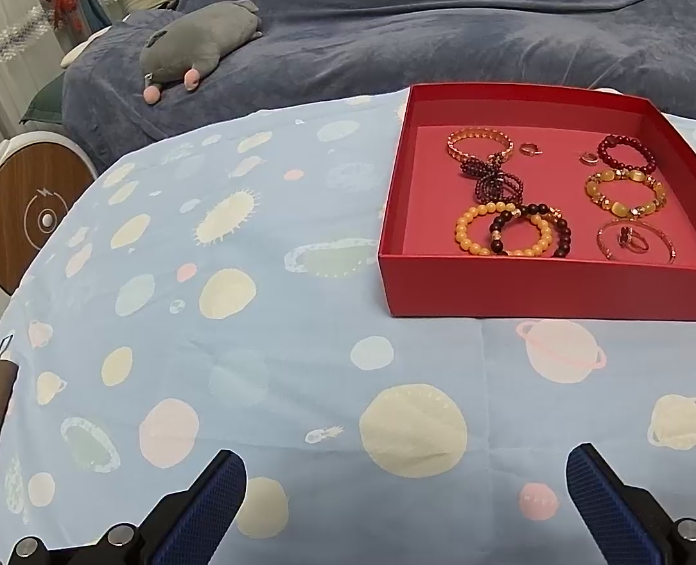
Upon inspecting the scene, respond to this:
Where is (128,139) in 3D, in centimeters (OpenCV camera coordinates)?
(-64.0, -42.7, 96.5)

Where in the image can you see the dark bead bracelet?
[530,228]

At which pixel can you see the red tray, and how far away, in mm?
(568, 296), 186 mm

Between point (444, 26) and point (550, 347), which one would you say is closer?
point (550, 347)

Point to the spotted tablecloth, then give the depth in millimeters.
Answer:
[273, 379], 221 millimeters

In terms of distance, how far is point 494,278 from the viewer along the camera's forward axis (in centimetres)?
18.8

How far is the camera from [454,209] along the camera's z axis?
0.278m

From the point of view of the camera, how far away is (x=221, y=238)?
0.322 meters

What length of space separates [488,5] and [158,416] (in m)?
1.232

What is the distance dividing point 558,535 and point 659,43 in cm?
112.0

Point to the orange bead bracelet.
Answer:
[472,232]

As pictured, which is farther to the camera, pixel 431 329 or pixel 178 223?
pixel 178 223

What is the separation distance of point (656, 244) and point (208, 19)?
1164 mm

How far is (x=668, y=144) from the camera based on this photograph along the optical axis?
25.0 centimetres

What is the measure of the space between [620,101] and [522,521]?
1.231 ft

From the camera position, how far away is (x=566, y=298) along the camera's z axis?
0.187 metres

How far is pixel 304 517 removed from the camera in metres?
0.166

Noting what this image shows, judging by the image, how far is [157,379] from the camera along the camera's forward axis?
9.54 inches

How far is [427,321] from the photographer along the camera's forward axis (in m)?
0.222

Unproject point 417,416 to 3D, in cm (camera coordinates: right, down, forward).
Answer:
(3.4, 6.7, 18.7)

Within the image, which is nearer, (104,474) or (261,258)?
(104,474)
